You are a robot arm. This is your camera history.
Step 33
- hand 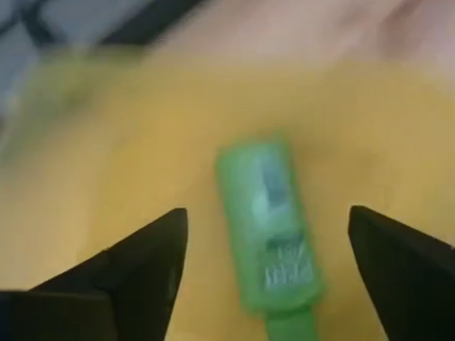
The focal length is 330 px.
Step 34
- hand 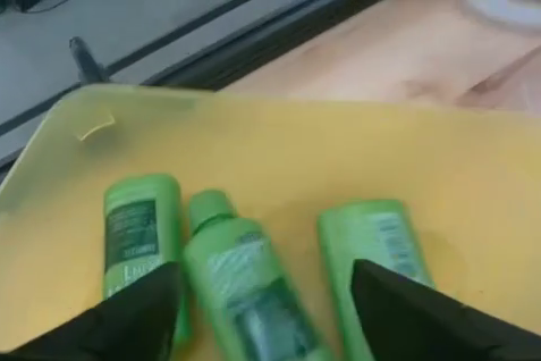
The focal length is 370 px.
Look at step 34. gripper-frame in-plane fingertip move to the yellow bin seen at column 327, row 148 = 0.04 m to the right; 0.02 m up
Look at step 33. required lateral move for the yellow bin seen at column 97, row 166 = Left
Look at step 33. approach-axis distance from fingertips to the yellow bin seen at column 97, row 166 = 0.10 m
